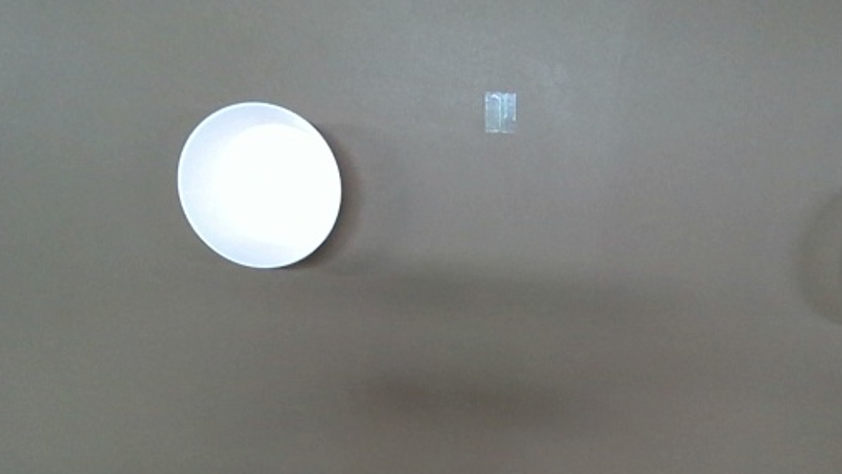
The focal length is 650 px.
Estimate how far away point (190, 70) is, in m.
0.49
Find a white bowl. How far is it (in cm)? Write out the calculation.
Position in the image: (258, 170)
Endpoints: (259, 103), (259, 266)
Size in pixels = 266 - 103 = 163 px
Actual size ≈ 12.2 cm
Distance = focal length × actual size / size in pixels = 650 × 12.2 / 163 = 48.7 cm
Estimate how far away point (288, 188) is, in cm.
50.9
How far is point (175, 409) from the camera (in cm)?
55.9
